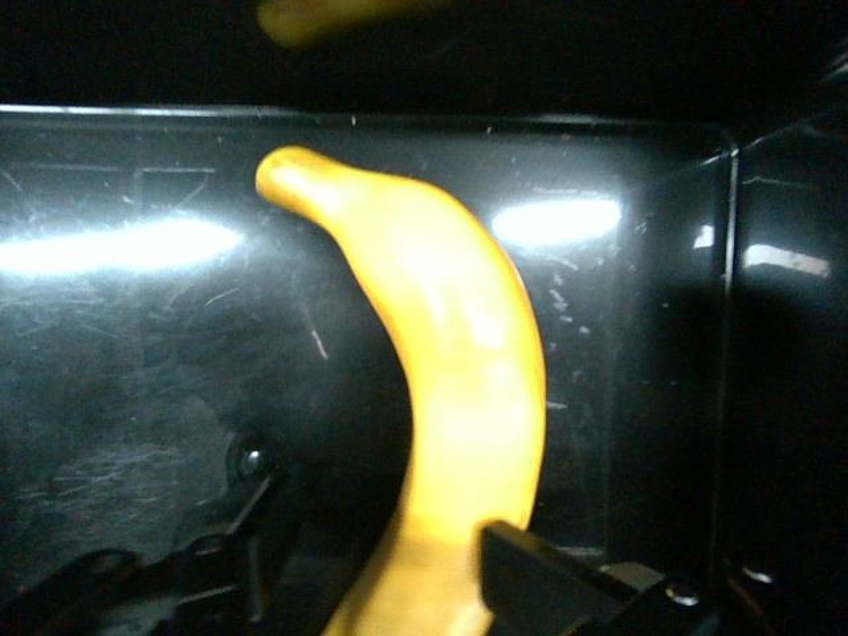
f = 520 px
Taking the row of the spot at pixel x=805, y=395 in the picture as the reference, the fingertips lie below it.
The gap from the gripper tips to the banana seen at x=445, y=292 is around 8.6 centimetres.
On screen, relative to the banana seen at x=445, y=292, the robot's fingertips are lower.
